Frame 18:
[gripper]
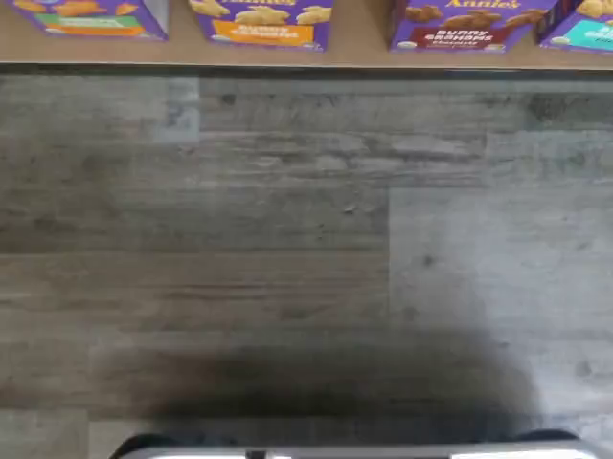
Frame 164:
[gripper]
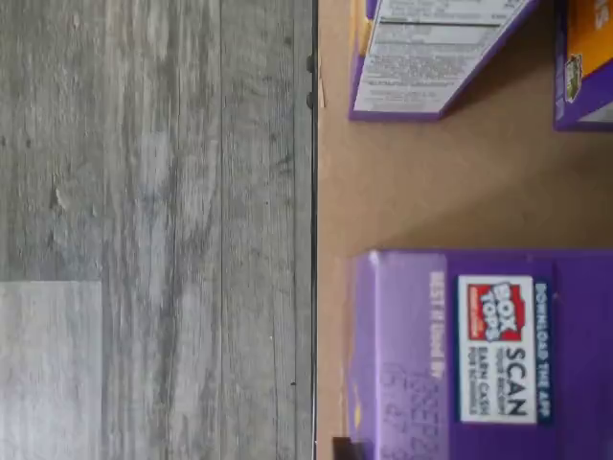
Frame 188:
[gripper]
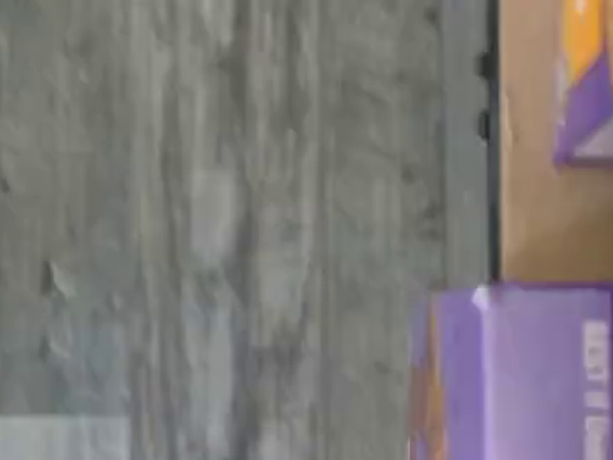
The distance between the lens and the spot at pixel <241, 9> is 16.3 inches.
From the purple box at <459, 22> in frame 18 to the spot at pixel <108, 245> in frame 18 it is 19.4 inches.
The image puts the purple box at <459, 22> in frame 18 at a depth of 23.0 inches.
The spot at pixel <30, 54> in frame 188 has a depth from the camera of 16.5 inches.
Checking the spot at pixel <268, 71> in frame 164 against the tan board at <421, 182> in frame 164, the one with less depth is the tan board at <421, 182> in frame 164.
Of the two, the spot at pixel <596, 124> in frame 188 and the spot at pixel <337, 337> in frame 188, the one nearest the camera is the spot at pixel <596, 124> in frame 188.
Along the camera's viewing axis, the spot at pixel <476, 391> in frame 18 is 29.7 inches out.
